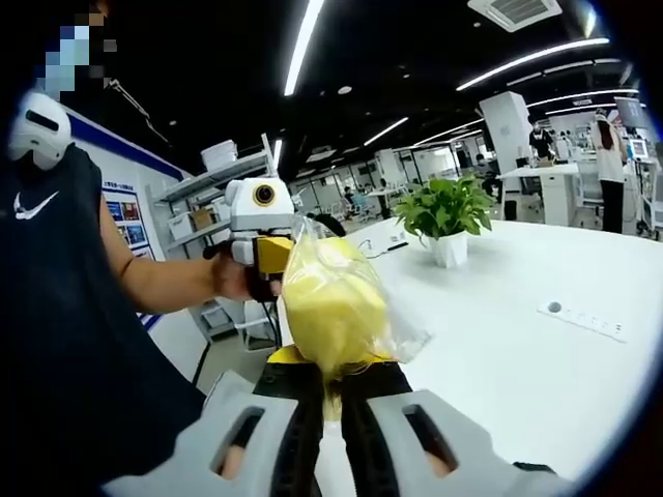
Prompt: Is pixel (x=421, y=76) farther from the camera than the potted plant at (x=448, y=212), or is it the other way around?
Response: It's pixel (x=421, y=76).

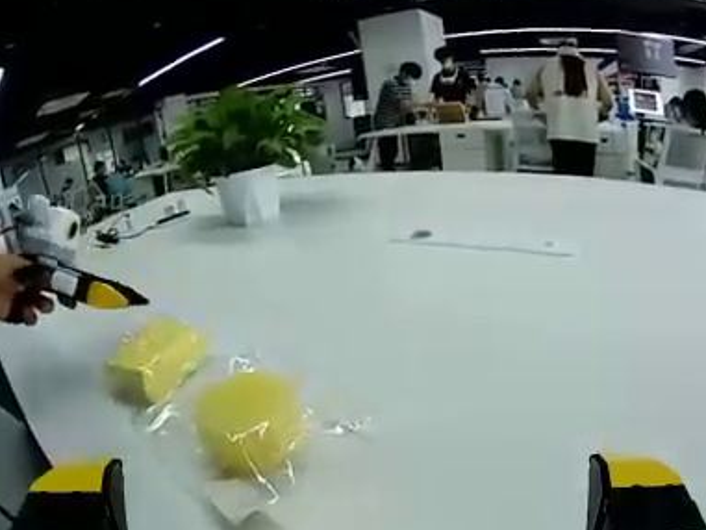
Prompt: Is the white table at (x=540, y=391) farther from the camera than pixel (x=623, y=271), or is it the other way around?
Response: It's pixel (x=623, y=271).

